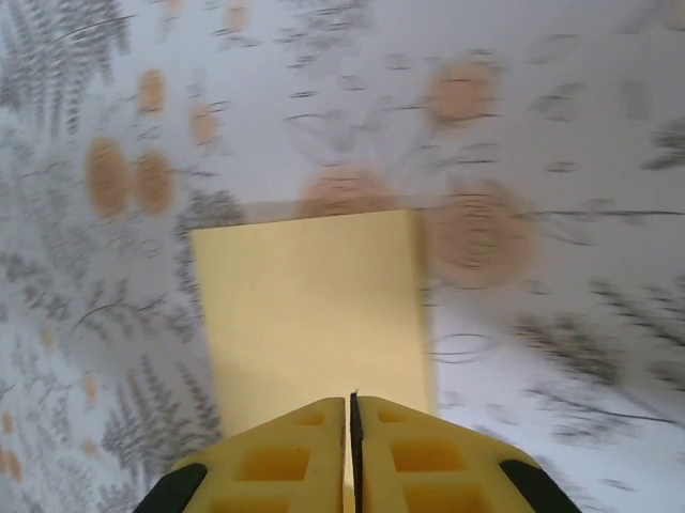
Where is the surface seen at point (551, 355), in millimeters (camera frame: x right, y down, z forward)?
(52, 25, 105)

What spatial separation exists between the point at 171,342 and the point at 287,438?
0.15 meters

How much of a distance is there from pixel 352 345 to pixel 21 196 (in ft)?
0.86

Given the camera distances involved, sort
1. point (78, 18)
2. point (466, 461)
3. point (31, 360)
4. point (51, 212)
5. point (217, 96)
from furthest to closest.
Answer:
point (31, 360) > point (51, 212) > point (78, 18) > point (217, 96) > point (466, 461)

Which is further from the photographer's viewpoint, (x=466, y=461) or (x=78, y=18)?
(x=78, y=18)

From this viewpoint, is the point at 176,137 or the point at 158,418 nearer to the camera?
the point at 176,137

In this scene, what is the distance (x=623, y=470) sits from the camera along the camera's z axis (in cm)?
9.9

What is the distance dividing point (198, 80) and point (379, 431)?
0.15m

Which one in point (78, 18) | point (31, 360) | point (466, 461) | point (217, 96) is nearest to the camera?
point (466, 461)

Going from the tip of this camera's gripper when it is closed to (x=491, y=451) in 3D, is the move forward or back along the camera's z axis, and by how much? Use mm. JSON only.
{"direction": "back", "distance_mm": 28}

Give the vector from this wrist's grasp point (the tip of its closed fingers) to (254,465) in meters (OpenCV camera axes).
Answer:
(-0.016, -0.002, -0.026)

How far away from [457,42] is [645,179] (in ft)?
0.18

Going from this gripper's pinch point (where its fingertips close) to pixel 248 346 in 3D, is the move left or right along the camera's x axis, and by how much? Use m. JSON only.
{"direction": "left", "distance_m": 0.040}

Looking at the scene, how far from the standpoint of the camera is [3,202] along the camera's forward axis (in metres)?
0.29

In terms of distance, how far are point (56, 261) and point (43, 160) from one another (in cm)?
6.1

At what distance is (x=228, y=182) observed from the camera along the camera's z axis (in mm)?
161

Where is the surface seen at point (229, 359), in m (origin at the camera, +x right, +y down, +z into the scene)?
(-0.049, 0.043, 0.175)

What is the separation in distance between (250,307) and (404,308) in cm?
6.6

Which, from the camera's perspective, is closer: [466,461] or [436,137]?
[466,461]

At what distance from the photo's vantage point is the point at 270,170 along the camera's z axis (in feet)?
0.49

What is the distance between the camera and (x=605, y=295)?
0.10 metres

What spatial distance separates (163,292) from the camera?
195mm

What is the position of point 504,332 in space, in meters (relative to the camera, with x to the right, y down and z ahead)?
(0.042, 0.020, 0.111)

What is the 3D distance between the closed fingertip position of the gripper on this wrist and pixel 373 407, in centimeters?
1.3

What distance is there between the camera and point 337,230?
136 mm

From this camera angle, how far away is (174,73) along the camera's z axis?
17.1 cm

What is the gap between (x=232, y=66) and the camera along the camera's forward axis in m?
0.15
